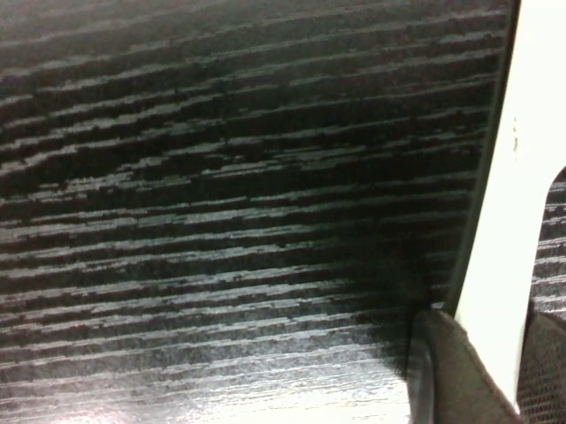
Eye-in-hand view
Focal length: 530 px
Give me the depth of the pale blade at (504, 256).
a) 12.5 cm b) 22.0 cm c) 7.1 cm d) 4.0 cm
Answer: a)
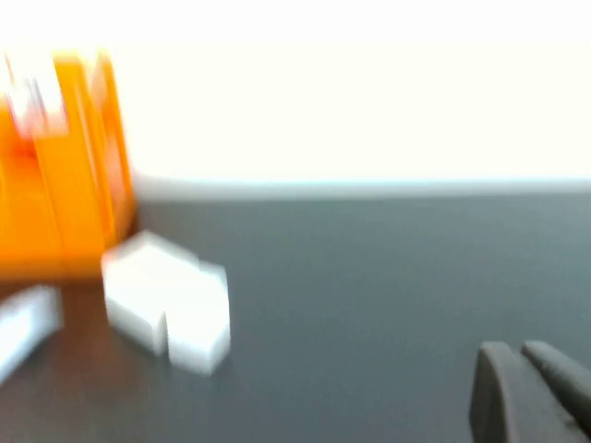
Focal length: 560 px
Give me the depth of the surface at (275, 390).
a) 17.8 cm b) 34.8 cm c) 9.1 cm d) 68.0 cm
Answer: b)
